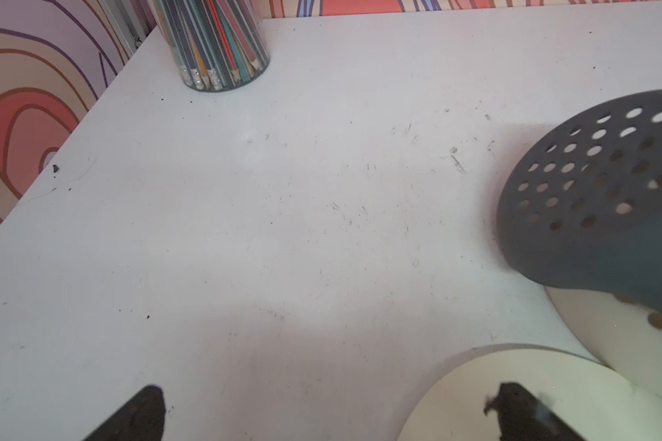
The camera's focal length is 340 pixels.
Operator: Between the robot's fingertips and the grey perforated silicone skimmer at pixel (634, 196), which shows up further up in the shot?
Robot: The grey perforated silicone skimmer at pixel (634, 196) is further up in the shot.
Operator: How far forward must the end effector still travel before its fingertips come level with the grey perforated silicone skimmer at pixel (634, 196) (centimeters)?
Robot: Roughly 6.1 centimeters ahead of the tips.
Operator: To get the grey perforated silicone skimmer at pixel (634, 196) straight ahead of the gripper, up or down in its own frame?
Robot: It's up in the gripper's frame.
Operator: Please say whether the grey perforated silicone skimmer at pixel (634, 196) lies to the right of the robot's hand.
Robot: Yes
